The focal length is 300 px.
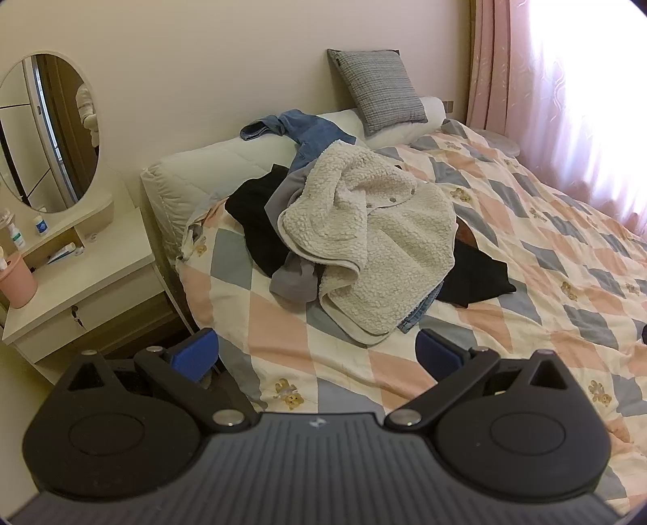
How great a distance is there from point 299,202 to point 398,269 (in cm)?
25.2

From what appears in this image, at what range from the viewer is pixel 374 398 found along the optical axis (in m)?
0.507

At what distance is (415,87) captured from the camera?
4.721 feet

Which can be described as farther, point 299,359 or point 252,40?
point 252,40

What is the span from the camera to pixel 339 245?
0.592 m

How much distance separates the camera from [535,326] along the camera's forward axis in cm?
57.7

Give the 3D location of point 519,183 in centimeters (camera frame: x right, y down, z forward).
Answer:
(84.4, -31.2, 103.2)

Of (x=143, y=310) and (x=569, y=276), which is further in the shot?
(x=143, y=310)

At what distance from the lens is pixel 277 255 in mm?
660

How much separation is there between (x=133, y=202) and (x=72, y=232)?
0.820 feet

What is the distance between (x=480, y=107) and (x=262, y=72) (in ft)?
5.015

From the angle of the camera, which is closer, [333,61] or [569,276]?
[569,276]

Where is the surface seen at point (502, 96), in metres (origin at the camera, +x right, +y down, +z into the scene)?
(1.212, -1.062, 1.498)

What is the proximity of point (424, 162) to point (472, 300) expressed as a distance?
1.998 feet

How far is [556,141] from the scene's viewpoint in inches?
52.65

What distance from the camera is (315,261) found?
1.925 feet

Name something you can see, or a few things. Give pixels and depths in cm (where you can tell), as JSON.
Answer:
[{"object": "white desk", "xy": [93, 283], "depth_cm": 64.0}, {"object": "cream fleece jacket", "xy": [384, 250], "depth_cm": 64.8}, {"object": "oval mirror", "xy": [49, 133]}, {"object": "grey cushion", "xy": [376, 91], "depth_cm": 108.4}, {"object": "white pillow", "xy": [194, 178], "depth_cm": 85.9}, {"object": "pink cup", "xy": [16, 285]}]

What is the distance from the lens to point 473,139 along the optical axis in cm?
118.7
